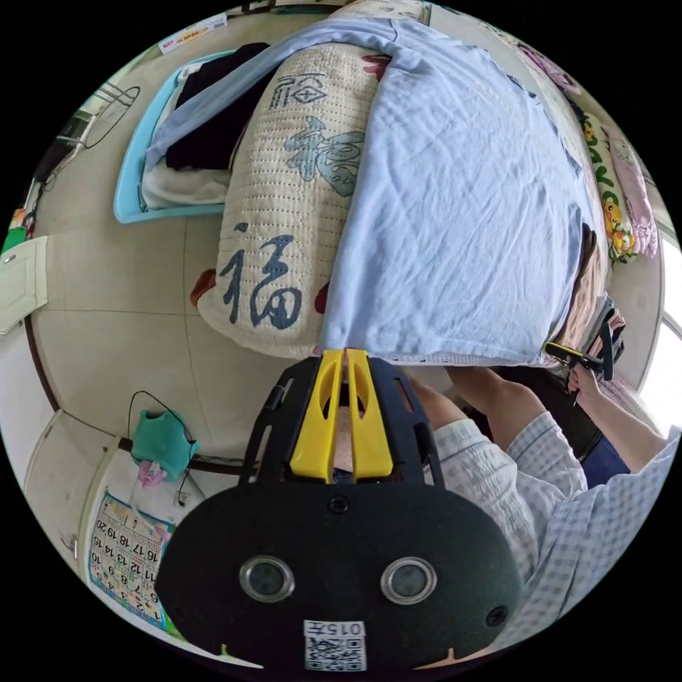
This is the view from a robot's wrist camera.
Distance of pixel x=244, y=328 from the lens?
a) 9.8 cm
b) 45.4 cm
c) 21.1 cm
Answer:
c) 21.1 cm
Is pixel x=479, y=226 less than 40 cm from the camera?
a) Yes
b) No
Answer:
a) Yes
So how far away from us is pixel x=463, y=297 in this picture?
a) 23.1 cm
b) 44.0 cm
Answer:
a) 23.1 cm
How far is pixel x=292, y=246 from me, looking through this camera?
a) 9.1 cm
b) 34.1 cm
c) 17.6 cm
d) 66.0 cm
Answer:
c) 17.6 cm
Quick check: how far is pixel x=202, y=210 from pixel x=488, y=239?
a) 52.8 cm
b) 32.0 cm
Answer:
a) 52.8 cm
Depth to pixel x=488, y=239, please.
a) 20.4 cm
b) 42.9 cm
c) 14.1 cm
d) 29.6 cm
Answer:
a) 20.4 cm
